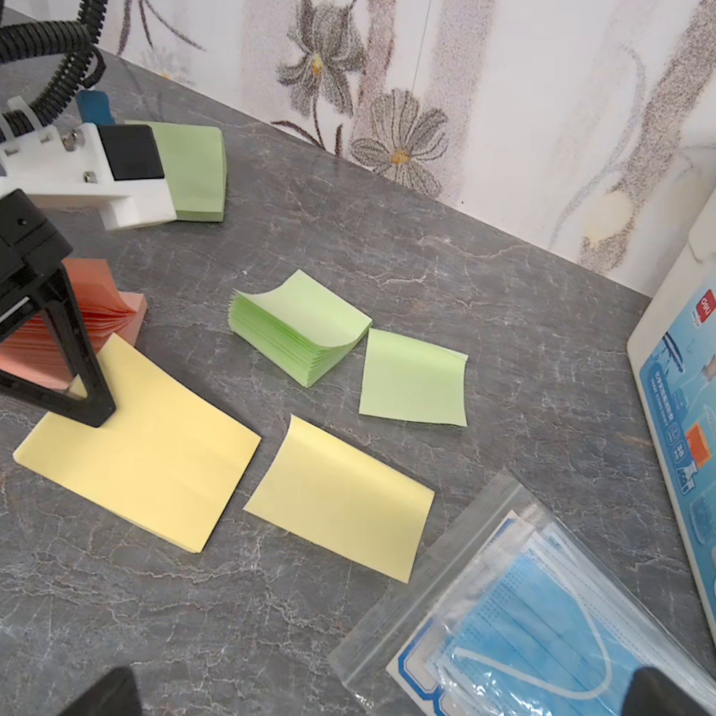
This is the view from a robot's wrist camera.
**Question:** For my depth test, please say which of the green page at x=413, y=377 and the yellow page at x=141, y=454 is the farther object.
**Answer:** green page

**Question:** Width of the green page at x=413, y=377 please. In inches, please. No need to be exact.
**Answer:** 3

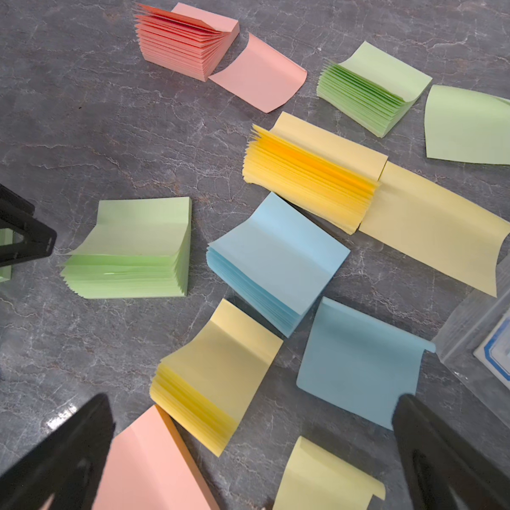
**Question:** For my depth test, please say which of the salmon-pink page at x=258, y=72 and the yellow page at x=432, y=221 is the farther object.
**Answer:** salmon-pink page

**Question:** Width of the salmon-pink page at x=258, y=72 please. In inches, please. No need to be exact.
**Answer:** 3

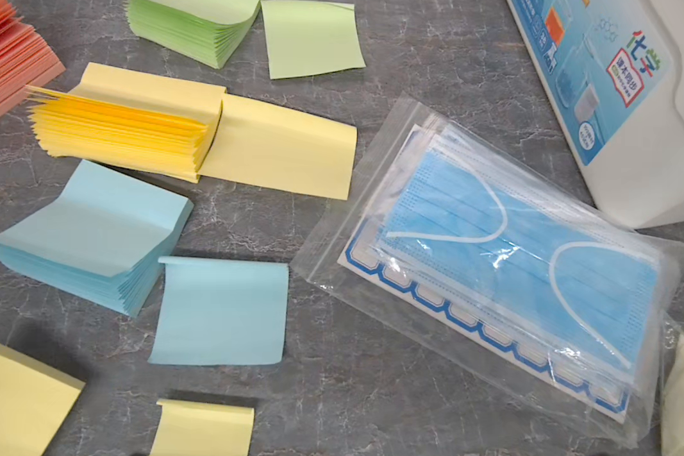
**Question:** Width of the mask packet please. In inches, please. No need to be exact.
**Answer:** 6

